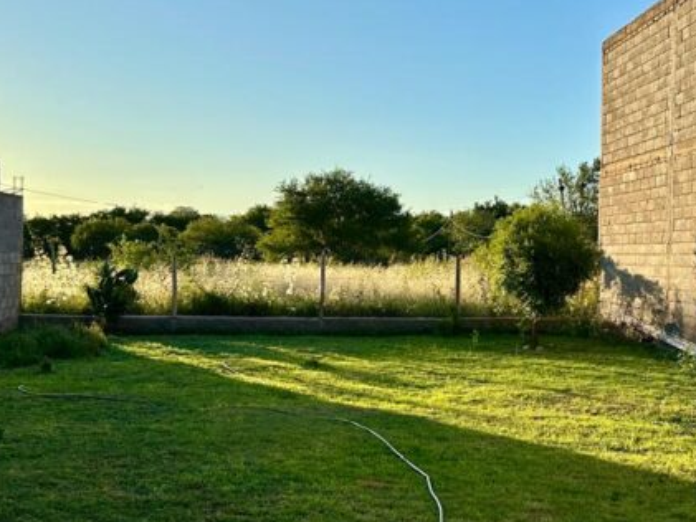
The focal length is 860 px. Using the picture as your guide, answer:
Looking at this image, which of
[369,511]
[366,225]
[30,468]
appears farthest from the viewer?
[366,225]

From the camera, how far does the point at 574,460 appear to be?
5.69m

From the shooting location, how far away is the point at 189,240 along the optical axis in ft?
122

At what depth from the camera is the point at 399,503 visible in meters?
4.64

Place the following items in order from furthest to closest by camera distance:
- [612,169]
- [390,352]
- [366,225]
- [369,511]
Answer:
[366,225]
[612,169]
[390,352]
[369,511]

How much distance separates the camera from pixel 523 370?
1050cm

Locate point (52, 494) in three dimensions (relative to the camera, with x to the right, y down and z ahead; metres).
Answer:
(-1.58, 1.26, 4.78)

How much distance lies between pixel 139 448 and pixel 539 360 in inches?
269

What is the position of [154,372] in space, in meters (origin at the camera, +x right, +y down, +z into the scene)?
(-2.22, 1.29, 10.18)

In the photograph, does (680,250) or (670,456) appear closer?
(670,456)

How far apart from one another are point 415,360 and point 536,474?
628cm

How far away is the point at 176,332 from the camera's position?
15.3 metres

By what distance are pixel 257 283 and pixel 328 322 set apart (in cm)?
209

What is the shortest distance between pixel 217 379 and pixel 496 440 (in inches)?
164

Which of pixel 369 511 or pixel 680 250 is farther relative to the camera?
pixel 680 250

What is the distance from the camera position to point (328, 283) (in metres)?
16.5

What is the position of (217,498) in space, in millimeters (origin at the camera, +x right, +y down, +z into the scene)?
(-699, 1283, 4736)

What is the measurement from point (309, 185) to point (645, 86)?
74.4 ft

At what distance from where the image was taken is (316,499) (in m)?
4.71

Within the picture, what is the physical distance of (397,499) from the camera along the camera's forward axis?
4709mm

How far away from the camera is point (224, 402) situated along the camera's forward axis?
8054 mm

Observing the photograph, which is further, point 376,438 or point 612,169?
point 612,169

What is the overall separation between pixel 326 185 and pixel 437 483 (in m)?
31.1
